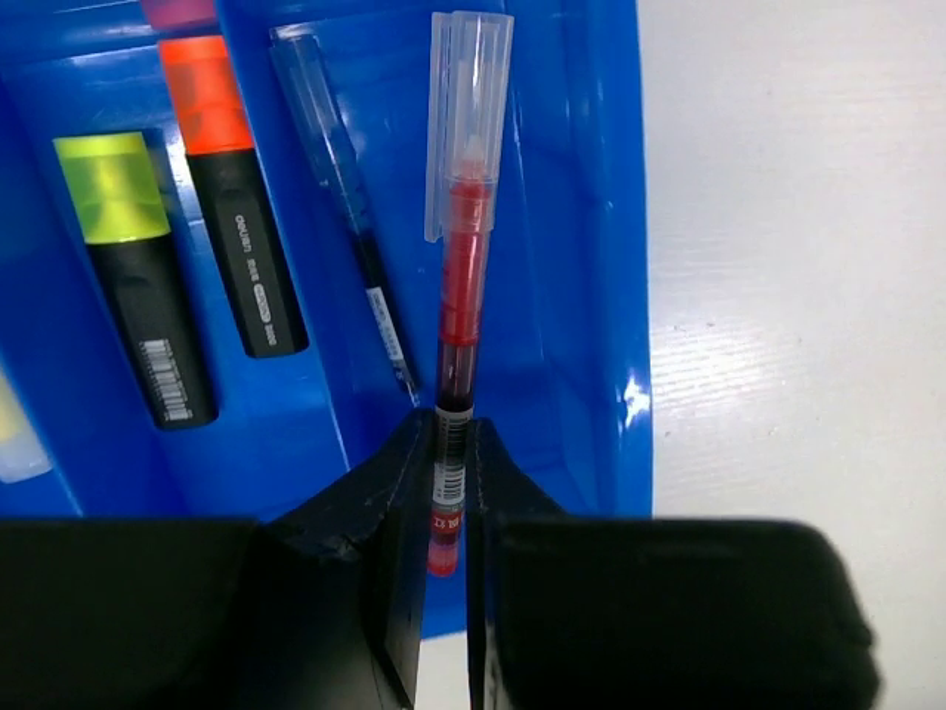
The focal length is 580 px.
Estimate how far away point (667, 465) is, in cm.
28.3
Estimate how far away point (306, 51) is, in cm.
18.7
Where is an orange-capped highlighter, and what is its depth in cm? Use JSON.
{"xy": [204, 95], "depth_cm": 17.5}
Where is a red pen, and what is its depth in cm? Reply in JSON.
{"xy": [467, 147], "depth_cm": 11.4}
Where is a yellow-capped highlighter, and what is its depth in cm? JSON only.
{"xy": [107, 169], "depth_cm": 17.9}
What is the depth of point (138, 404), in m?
0.221
